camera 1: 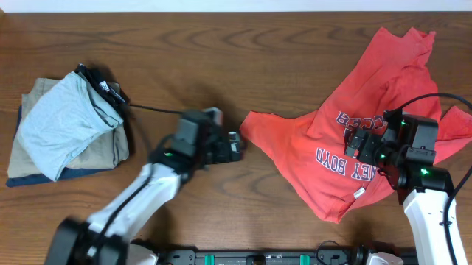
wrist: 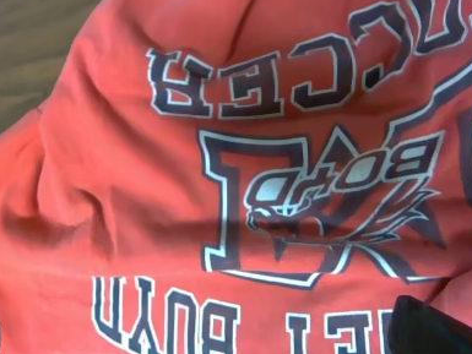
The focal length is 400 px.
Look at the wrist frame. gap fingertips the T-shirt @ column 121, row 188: 13 cm
